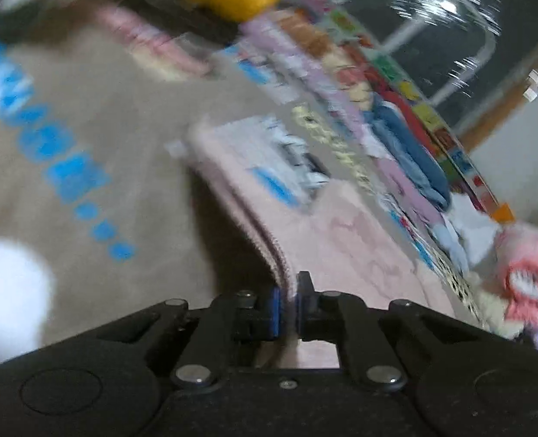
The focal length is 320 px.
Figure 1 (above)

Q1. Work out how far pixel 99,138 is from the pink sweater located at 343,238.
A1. 272 millimeters

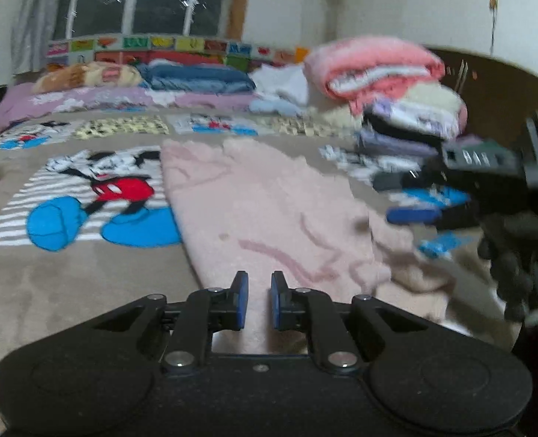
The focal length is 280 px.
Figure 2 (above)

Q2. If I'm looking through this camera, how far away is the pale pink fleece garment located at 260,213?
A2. 270 millimeters

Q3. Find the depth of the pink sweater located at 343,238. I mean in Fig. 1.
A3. 359 millimeters

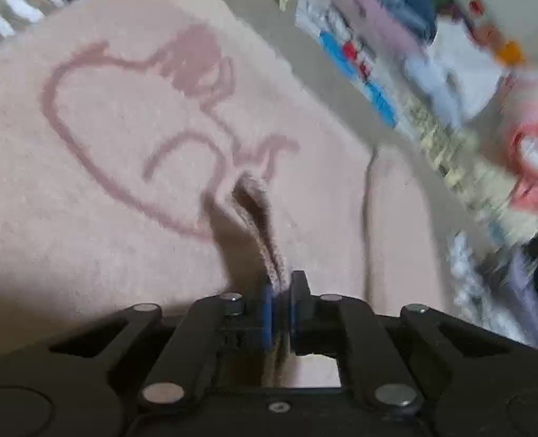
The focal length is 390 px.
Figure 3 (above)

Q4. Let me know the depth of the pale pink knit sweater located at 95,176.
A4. 152 millimeters

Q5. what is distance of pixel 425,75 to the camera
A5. 968 millimeters

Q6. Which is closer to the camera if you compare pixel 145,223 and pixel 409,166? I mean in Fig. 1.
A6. pixel 145,223

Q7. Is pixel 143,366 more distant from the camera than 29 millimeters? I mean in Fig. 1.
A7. yes

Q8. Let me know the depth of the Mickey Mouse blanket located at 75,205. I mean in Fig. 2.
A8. 280 millimeters

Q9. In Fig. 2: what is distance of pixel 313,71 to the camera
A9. 1134 millimeters

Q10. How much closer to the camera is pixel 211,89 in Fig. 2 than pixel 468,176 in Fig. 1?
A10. 414 millimeters

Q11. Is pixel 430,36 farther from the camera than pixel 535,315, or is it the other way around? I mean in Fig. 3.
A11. pixel 430,36

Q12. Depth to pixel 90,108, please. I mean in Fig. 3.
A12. 165 millimeters

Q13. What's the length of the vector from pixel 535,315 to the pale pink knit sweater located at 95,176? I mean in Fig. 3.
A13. 604 millimeters

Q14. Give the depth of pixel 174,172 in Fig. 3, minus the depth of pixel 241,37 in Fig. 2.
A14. -1429 millimeters

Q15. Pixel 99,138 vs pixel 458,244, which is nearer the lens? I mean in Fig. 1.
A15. pixel 99,138

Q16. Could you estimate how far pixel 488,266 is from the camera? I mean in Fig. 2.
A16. 290 millimeters

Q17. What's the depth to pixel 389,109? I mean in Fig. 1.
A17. 1308 millimeters

